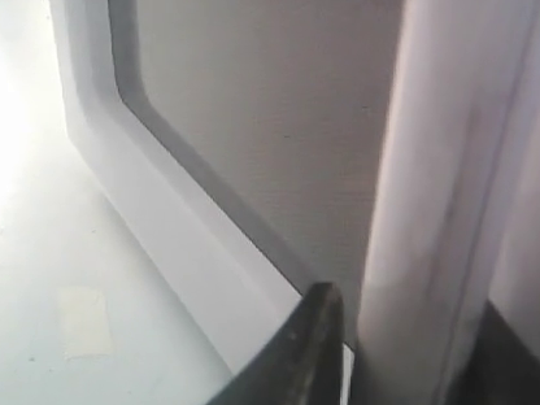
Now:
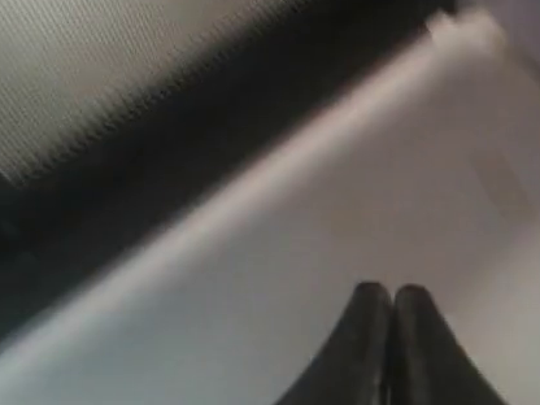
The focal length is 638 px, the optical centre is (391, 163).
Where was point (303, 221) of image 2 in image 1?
out of view
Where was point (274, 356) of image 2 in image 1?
out of view
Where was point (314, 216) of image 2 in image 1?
out of view
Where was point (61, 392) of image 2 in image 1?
out of view
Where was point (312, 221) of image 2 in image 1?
out of view
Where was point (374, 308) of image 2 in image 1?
on the gripper
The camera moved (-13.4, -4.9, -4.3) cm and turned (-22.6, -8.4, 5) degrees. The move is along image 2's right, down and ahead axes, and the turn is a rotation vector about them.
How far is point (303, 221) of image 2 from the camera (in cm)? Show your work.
Same point in image 1: out of view, so can't triangulate
Estimated depth ≈ 35.6 cm
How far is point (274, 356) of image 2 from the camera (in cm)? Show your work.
Same point in image 1: out of view, so can't triangulate
Estimated depth ≈ 31.2 cm
